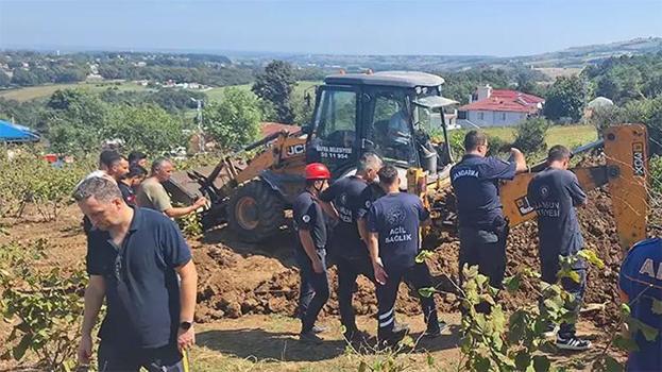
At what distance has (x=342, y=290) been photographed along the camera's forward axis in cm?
630

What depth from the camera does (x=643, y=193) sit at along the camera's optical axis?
6.14 metres

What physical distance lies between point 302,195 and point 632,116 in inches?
647

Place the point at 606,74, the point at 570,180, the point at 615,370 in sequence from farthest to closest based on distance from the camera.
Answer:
1. the point at 606,74
2. the point at 570,180
3. the point at 615,370

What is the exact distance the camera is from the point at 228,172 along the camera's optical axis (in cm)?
1120

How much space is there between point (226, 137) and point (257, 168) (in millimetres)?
44369

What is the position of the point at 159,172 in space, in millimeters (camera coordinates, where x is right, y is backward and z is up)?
(-1646, -7020, 128)

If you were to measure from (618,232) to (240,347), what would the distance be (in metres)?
3.45

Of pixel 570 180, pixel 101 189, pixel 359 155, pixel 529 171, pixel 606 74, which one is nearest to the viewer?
pixel 101 189

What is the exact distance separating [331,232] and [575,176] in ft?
7.45

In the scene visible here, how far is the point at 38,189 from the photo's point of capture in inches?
524

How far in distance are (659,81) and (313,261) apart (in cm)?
4338

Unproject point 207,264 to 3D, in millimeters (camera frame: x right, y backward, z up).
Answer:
(-1516, -8977, -961)

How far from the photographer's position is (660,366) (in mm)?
2998

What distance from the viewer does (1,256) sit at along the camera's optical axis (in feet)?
22.4

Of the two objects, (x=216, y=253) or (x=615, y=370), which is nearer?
(x=615, y=370)

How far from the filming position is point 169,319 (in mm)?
3908

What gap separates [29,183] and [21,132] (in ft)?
47.0

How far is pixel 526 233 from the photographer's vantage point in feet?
29.0

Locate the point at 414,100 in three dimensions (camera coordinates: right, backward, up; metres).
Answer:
(1.01, -8.80, 1.03)

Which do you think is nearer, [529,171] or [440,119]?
[529,171]

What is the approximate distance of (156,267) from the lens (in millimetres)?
3830

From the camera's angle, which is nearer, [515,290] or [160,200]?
[515,290]
